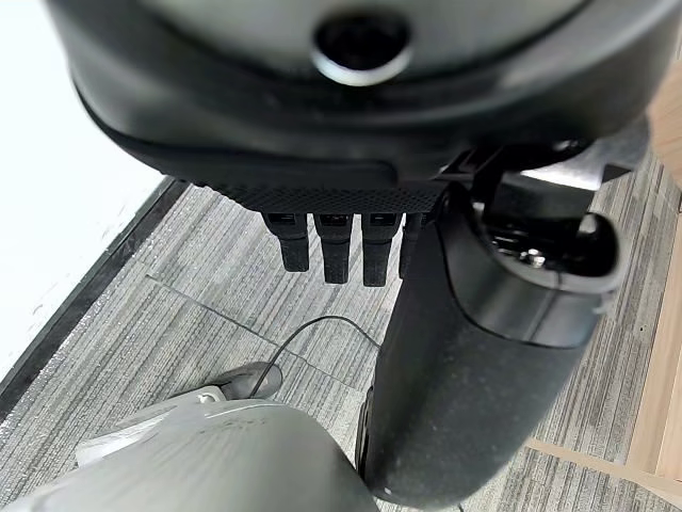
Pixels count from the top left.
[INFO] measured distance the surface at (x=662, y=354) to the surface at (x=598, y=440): 292 millimeters
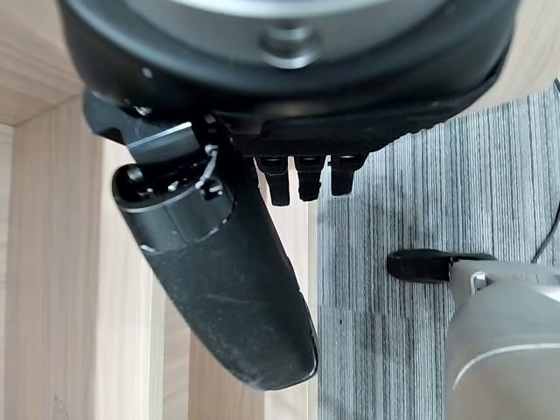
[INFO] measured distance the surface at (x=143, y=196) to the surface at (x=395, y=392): 701 millimeters
